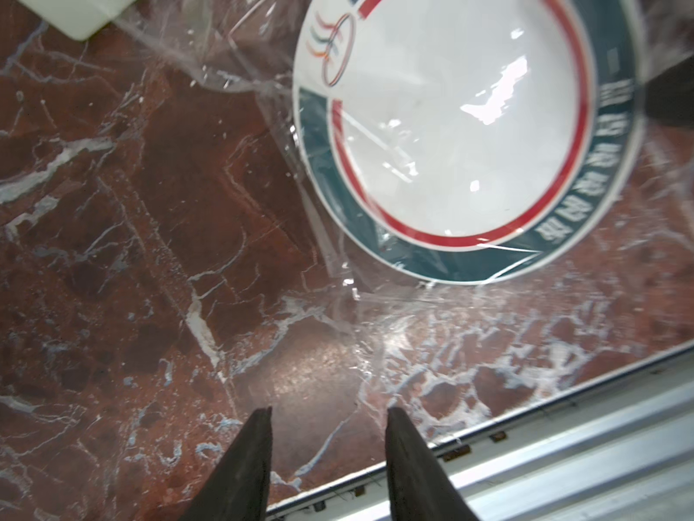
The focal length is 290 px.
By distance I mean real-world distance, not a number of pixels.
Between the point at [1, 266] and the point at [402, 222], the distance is 24 centimetres.
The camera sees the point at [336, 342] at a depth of 18 centimetres.
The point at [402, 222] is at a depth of 17 centimetres.
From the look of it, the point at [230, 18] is 16 centimetres from the camera.
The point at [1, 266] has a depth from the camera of 16 centimetres.
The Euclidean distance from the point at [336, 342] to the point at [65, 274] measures 17 centimetres.
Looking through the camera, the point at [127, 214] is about 16 centimetres away.
